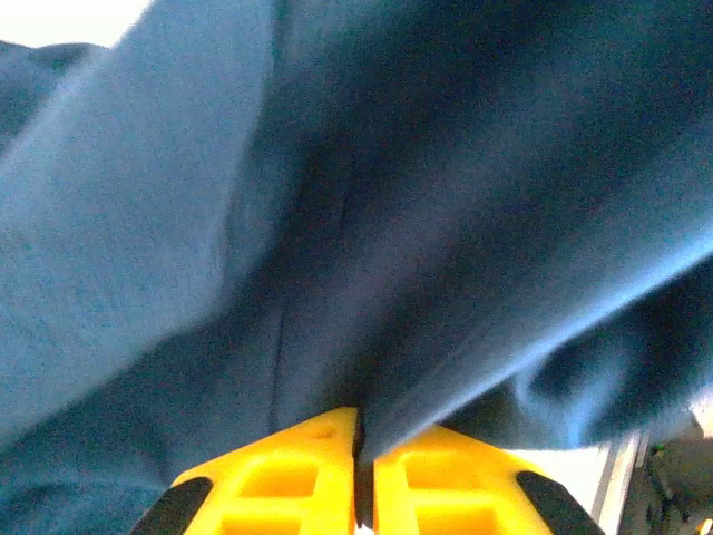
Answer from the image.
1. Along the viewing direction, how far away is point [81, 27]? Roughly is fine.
The depth is 11 inches.
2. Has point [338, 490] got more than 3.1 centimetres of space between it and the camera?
yes
